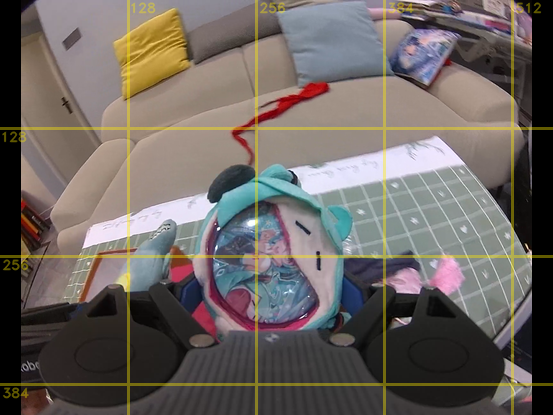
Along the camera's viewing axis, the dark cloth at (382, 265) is 12.1 inches out.
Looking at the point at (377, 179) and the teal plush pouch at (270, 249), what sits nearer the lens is the teal plush pouch at (270, 249).
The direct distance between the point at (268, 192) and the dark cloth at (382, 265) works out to 10.1 inches.
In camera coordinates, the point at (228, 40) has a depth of 35.5 inches.
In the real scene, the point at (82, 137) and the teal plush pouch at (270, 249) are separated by 124.8 inches, point to point.
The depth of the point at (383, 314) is 2.8 inches.
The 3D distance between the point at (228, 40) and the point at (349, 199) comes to 39.0 inches.
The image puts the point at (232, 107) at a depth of 37.8 inches.
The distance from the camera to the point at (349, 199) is 17.9 inches.
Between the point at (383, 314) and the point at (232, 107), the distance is 41.2 inches.
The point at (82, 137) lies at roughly 81.7 inches from the camera.
